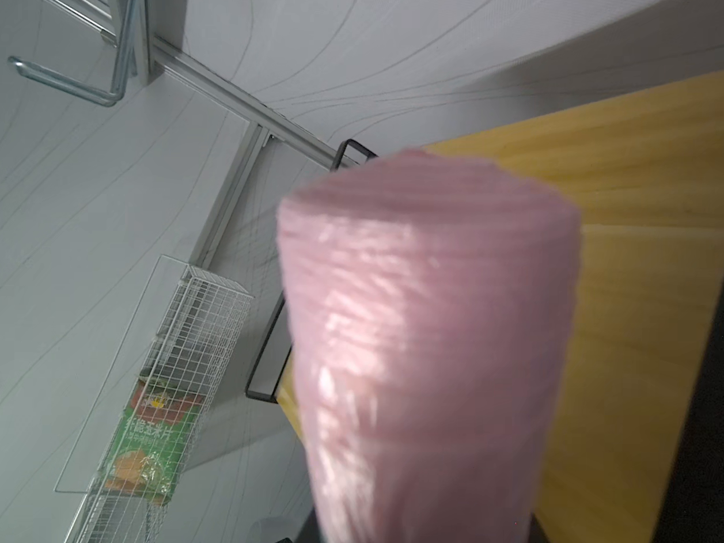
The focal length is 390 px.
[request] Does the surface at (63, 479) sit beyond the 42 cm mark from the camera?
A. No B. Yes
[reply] B. Yes
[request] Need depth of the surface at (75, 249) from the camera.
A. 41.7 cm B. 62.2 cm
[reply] B. 62.2 cm
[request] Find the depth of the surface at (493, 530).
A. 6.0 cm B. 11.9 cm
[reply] A. 6.0 cm
